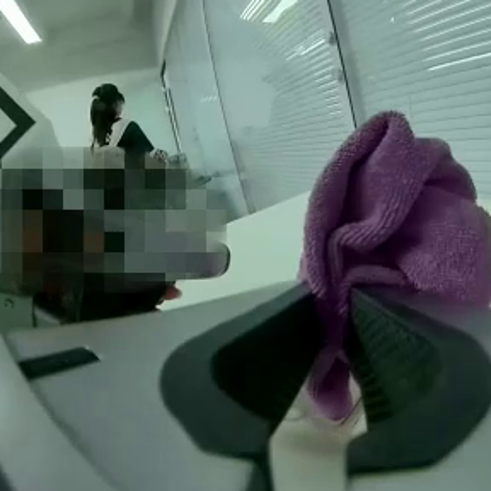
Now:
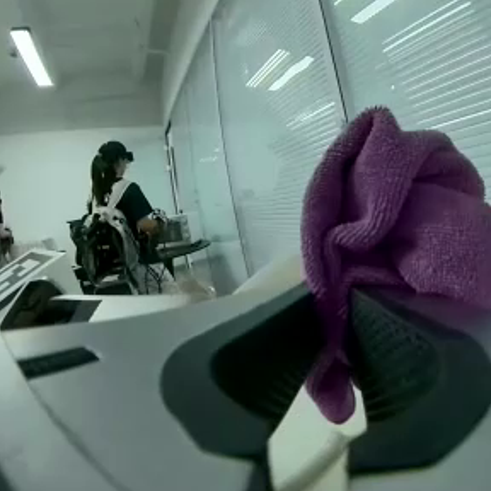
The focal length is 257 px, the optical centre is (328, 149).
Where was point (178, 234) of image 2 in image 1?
[179, 172]
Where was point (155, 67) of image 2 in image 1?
[147, 8]
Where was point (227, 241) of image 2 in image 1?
[227, 176]
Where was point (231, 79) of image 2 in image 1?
[220, 11]
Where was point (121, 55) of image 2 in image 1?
out of view
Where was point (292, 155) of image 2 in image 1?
[284, 89]
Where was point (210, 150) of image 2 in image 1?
[204, 89]
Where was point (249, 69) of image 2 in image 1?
out of view
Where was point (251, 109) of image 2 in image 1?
[245, 43]
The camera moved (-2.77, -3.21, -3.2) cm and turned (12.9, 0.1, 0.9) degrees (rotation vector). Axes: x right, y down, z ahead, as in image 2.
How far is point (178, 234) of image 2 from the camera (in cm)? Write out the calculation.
In image 1: (179, 172)
Lens distortion: too large to triangulate
Depth by eye: about 187.8 cm
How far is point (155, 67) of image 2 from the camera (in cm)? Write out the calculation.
In image 1: (147, 8)
Lens distortion: too large to triangulate
Depth by eye: about 370.9 cm
